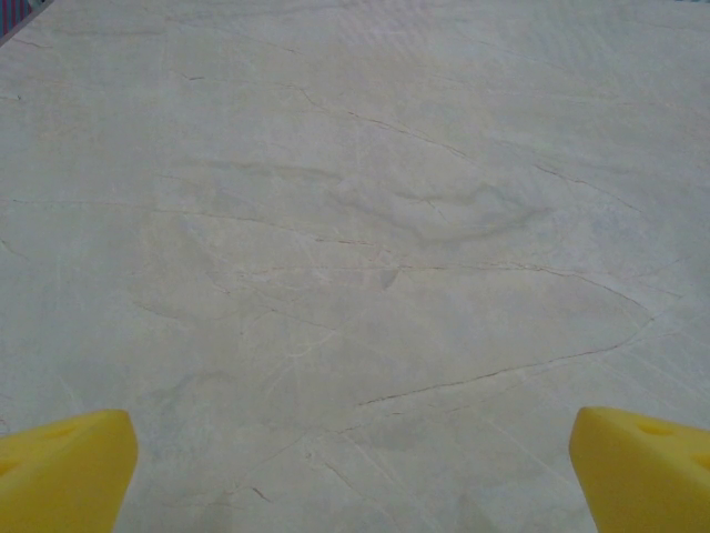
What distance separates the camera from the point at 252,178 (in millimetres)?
207

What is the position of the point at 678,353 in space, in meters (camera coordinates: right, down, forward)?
(0.121, 0.031, 0.157)

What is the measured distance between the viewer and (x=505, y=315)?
16.6 centimetres

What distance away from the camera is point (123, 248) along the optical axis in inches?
7.15

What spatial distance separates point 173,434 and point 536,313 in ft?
0.445

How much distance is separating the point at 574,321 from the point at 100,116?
25.3 cm

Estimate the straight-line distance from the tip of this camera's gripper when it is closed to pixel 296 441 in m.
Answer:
0.052

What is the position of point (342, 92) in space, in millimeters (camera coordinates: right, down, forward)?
(-4, -101, 250)

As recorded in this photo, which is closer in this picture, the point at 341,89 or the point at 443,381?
the point at 443,381

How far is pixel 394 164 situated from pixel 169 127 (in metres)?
0.121

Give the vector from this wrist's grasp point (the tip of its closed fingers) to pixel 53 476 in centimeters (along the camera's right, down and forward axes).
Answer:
(-4.8, -0.2, -2.4)

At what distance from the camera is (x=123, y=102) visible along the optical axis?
241 millimetres

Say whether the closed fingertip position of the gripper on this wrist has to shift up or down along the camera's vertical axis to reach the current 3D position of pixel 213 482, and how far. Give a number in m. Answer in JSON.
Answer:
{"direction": "down", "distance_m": 0.029}

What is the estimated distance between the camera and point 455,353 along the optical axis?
0.156m

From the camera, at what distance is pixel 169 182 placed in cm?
20.5

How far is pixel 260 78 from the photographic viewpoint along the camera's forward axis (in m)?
0.258

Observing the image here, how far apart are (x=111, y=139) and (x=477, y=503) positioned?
23.1cm

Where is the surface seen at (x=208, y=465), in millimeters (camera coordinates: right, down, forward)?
(-43, 61, 133)

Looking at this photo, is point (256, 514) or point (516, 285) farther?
point (516, 285)

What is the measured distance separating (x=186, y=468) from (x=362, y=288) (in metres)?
0.086

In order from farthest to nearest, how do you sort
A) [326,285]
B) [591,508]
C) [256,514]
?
[326,285], [256,514], [591,508]

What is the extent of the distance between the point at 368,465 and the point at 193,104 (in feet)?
0.681

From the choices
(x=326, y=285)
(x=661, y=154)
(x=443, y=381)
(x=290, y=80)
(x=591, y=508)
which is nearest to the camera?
(x=591, y=508)

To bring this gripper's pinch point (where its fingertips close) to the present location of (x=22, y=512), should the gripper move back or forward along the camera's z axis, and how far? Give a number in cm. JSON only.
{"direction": "back", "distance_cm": 3.0}

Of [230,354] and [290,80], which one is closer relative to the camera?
[230,354]

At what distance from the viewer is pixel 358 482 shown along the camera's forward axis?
0.131 meters

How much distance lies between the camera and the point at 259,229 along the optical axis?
0.189 m
